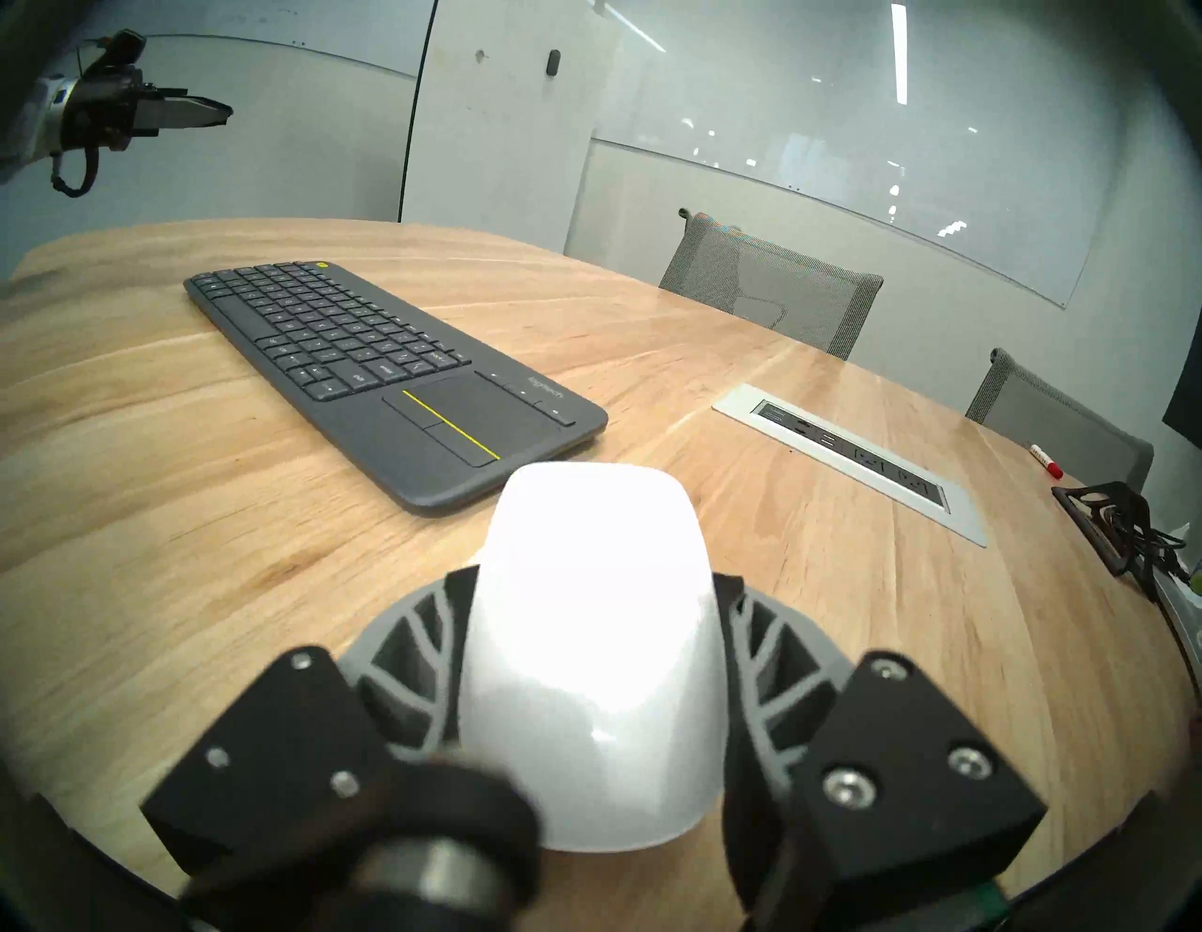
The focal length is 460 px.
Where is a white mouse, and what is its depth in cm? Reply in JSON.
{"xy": [594, 668], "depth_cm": 8.2}
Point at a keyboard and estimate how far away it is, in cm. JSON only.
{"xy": [427, 409], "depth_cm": 23.5}
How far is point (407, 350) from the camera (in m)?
0.284
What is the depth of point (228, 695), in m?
0.105
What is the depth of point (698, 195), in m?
2.536
